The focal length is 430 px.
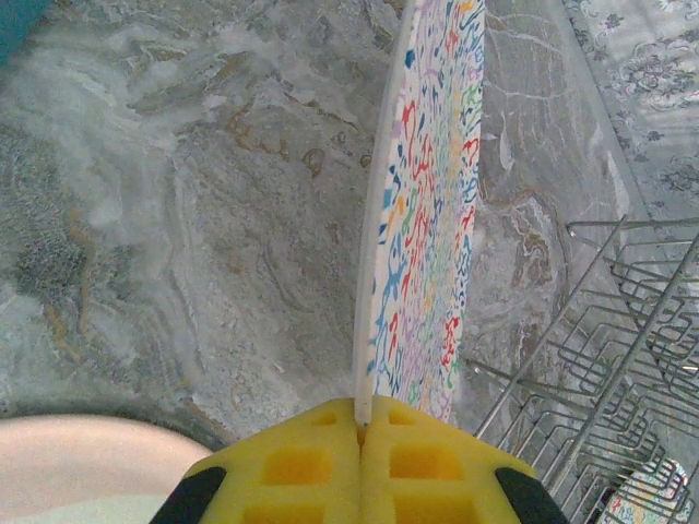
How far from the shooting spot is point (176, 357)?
0.224m

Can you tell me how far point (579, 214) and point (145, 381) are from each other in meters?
0.358

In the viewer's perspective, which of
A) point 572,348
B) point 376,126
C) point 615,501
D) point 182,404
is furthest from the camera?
point 615,501

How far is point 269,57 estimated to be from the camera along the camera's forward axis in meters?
0.223

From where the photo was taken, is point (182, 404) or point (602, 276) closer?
point (182, 404)

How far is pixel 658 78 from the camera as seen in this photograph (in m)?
0.346

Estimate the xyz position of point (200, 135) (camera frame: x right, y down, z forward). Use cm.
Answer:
(-7.7, -6.3, 21.3)

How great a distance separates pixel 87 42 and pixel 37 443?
0.181 meters

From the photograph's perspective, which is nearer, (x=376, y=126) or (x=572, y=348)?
(x=376, y=126)

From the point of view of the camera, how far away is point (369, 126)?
0.849ft

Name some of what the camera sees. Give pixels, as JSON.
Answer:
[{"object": "multicolour floral plate", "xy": [424, 219]}]

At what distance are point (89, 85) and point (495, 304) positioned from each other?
0.295m

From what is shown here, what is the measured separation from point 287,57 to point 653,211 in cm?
42.5

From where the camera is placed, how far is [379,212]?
0.076 metres

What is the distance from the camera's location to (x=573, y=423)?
0.422m

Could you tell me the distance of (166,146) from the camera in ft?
0.677

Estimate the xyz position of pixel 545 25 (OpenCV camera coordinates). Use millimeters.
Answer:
(144, -178, 319)

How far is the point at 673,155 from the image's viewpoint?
0.391m
